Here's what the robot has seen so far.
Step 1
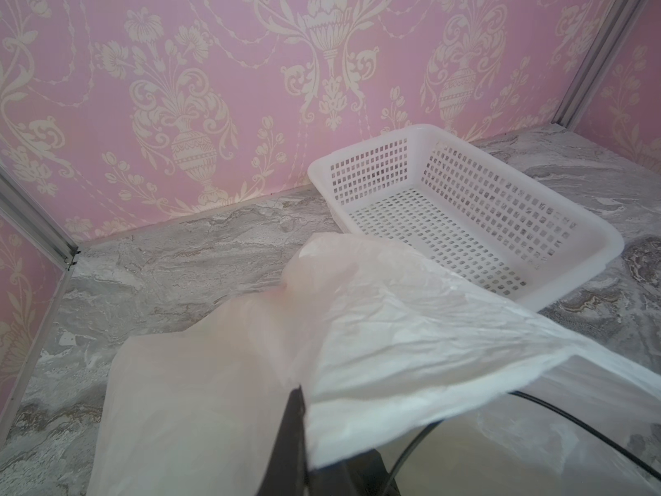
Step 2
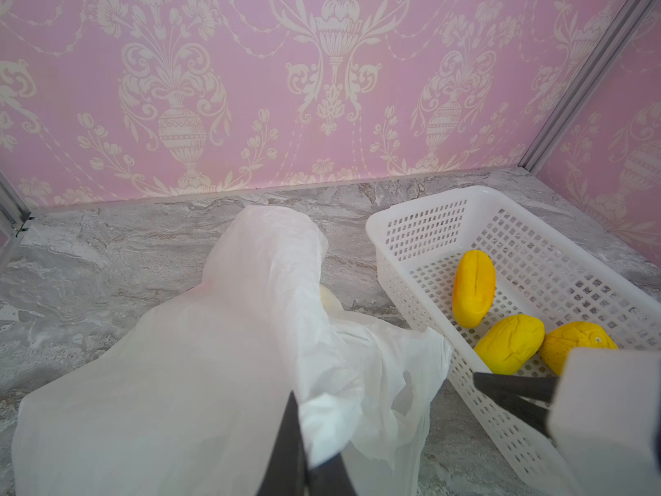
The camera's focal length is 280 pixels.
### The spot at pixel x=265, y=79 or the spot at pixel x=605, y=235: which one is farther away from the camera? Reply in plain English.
The spot at pixel x=605, y=235.

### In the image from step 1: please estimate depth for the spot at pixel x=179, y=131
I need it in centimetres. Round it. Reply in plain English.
The camera is 48 cm from the spot at pixel x=179, y=131.

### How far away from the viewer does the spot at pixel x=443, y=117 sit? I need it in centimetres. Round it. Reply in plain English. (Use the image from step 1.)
About 65 cm from the camera.

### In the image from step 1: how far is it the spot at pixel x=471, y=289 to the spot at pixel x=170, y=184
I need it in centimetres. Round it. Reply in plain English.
I'd say 58 cm.

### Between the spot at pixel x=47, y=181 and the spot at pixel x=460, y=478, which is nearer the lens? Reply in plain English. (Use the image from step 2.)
The spot at pixel x=460, y=478, by the look of it.

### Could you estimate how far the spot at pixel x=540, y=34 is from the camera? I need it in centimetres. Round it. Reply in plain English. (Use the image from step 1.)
59 cm, roughly.

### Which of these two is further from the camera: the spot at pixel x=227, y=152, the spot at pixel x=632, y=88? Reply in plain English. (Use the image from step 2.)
The spot at pixel x=632, y=88, it's more distant.

